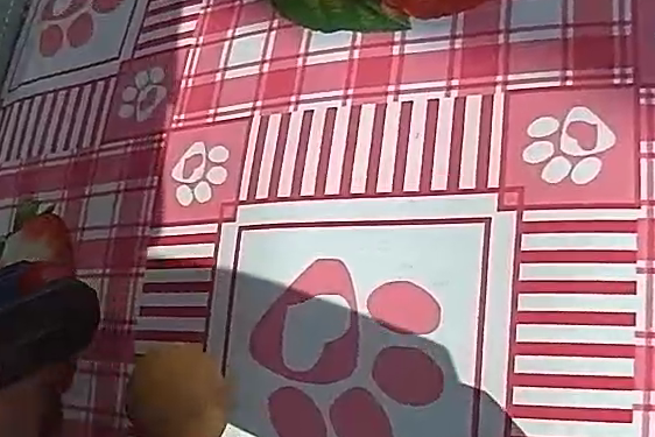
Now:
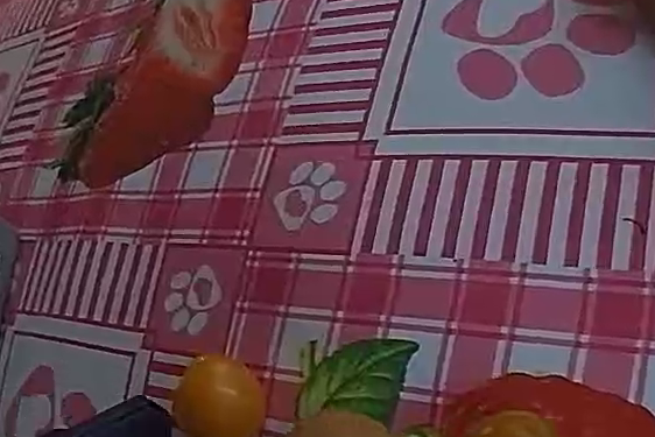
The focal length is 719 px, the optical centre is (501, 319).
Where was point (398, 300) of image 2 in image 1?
out of view
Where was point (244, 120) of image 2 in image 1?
out of view
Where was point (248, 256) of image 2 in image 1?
out of view
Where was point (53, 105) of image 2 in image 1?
out of view
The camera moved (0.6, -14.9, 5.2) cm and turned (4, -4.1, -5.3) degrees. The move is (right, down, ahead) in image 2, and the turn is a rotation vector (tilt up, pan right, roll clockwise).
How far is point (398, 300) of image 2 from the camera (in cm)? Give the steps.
Same point in image 1: out of view, so can't triangulate
Depth by eye ≈ 15.3 cm
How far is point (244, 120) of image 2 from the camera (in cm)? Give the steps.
Same point in image 1: out of view, so can't triangulate
Depth by eye ≈ 18.3 cm
